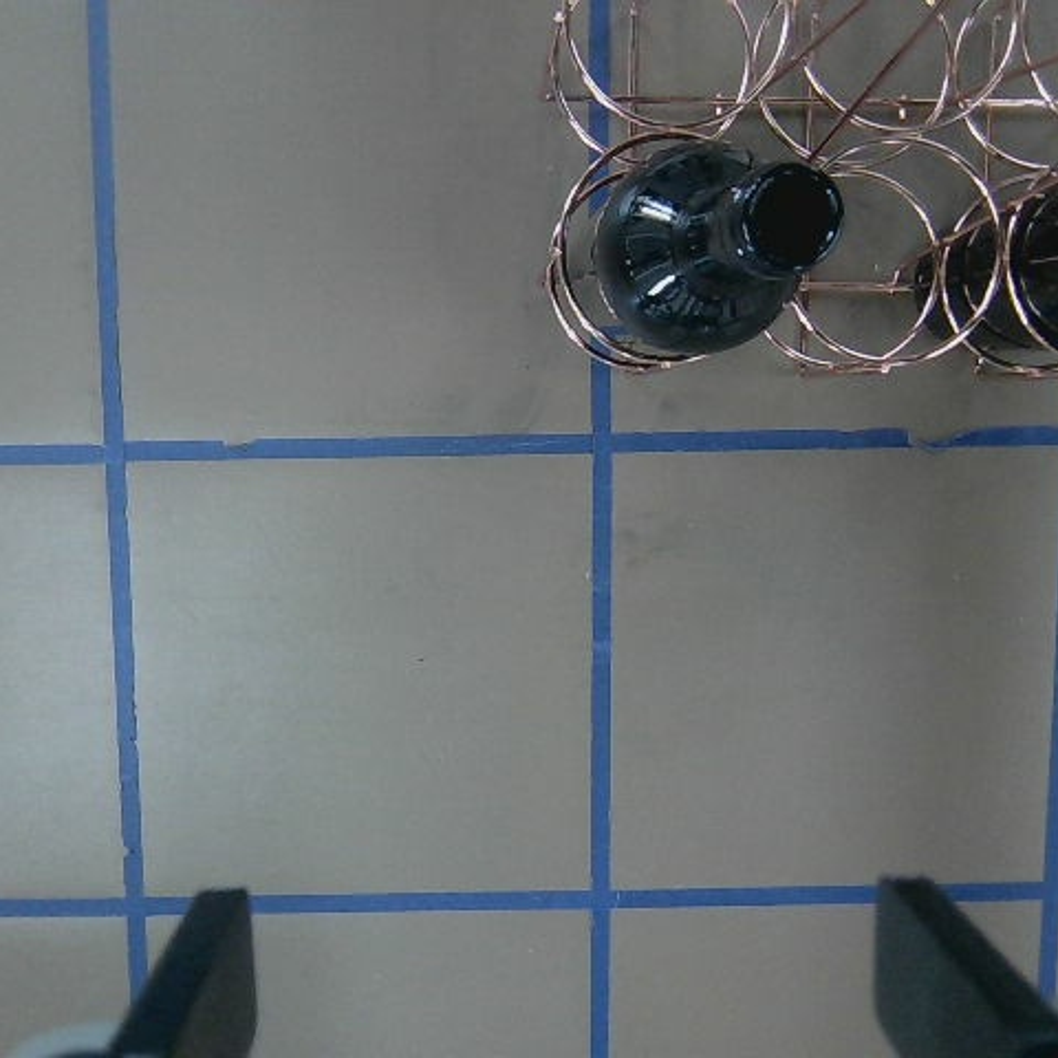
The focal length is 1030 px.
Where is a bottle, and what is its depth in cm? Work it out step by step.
Location: (704, 285)
Edge pixels: (687, 350), (738, 149)
Apparent span = sqrt((738 - 687)^2 + (350 - 149)^2) = 207 px
True span: about 6.8 cm
Depth = focal length * true span / apparent span = 1030 * 6.8 / 207 = 33.8 cm
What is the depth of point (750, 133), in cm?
49.9
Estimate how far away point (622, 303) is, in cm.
35.5
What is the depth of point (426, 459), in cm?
51.5
